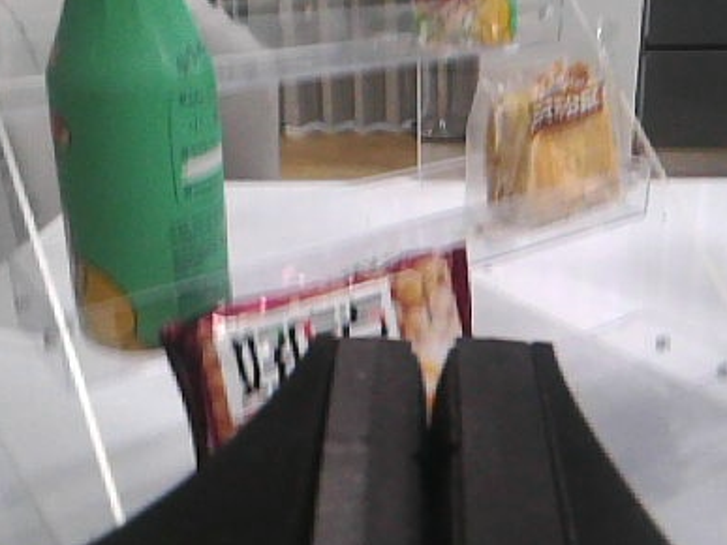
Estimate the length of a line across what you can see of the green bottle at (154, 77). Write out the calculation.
Physical size ≈ 6.4 cm
Edges: (45, 87), (215, 72)
Size in pixels = √((215 - 45)² + (87 - 72)²) = 171 px
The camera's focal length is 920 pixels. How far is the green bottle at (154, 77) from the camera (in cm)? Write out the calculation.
Depth = focal length × physical size / size in pixels = 920 × 6.4 / 171 = 34.4 cm
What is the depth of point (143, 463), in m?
0.483
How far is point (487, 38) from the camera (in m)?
0.552
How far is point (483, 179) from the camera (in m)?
0.519
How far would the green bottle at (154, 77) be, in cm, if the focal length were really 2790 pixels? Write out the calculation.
Depth = focal length × physical size / size in pixels = 2790 × 6.4 / 171 = 104.4 cm
